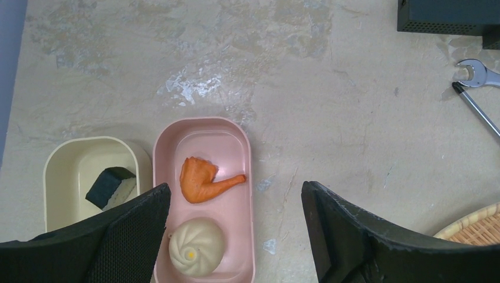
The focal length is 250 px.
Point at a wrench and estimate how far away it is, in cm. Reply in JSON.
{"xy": [483, 76], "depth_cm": 29.1}
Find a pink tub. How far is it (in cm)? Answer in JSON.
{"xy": [209, 138], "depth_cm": 29.7}
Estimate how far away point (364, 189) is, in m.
0.290
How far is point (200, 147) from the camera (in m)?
0.297
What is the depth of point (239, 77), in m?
0.308
